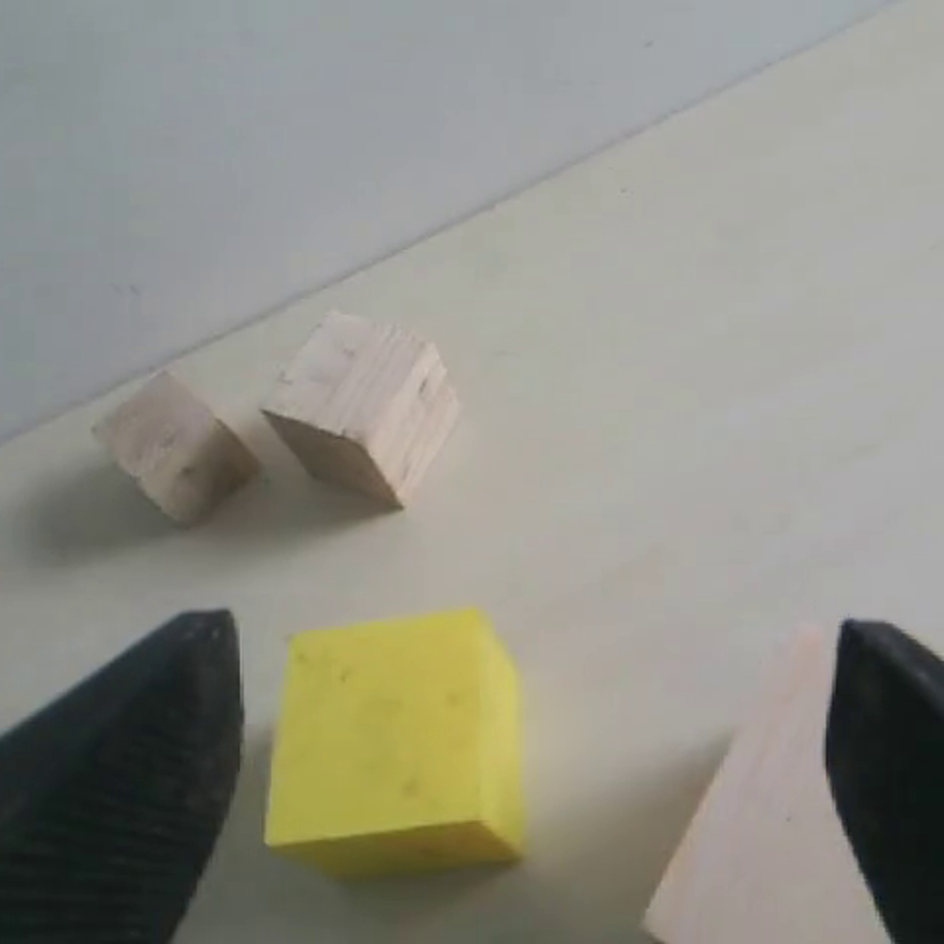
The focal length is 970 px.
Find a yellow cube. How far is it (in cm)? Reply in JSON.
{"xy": [396, 756], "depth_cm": 26.8}
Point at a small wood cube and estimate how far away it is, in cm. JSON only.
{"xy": [362, 404], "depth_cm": 35.6}
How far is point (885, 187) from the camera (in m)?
0.432
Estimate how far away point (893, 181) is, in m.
0.434
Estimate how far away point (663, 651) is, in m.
0.332
